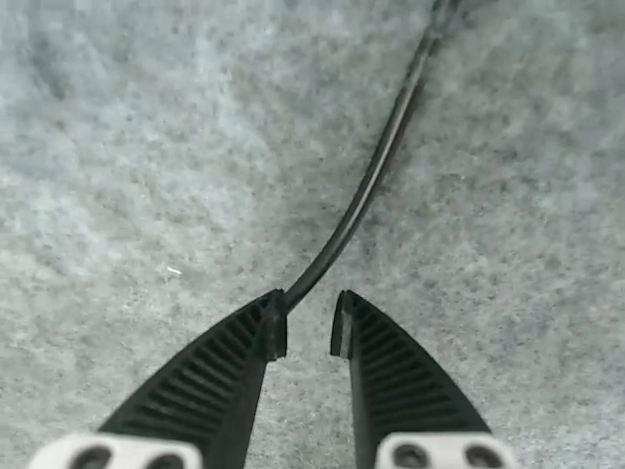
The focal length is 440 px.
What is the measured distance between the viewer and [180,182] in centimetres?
12.9

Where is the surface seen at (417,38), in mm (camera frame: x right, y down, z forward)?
(27, -47, 109)

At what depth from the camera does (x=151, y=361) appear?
16.4 cm

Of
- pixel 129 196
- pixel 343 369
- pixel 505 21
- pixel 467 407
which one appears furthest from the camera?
pixel 343 369

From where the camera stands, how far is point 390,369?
9.7 cm

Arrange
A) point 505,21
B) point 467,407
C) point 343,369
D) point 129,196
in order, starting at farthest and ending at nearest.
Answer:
point 343,369 → point 129,196 → point 505,21 → point 467,407

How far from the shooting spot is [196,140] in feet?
0.403

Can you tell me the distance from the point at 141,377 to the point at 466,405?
127 millimetres

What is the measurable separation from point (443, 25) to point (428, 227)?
0.180 feet

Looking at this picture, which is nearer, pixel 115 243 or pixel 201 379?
pixel 201 379

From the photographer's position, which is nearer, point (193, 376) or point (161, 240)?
point (193, 376)

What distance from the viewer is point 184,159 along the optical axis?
126 millimetres

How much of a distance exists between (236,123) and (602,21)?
9.3cm

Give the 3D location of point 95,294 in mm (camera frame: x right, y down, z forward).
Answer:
(-72, 22, 150)

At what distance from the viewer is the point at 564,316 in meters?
0.147

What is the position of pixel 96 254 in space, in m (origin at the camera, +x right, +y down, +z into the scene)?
(-0.068, 0.008, 0.142)

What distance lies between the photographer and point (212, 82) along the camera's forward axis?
115mm

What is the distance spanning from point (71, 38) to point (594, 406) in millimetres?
211

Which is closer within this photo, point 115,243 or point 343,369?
point 115,243

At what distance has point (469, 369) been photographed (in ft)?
0.525

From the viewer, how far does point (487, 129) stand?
4.67 inches

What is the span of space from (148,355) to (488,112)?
138 mm

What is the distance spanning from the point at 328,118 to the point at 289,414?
0.388 feet
